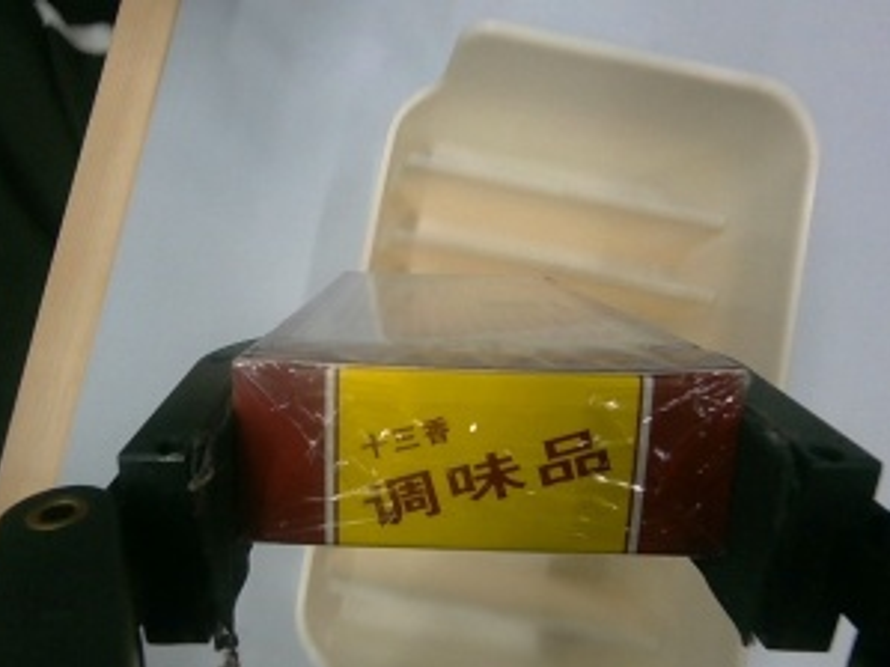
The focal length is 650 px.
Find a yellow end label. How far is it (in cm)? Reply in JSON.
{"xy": [483, 463], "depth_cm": 6.6}
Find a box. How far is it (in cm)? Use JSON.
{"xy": [474, 415], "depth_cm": 6.6}
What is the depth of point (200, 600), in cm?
6.7
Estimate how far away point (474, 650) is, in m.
0.269
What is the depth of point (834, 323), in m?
0.307
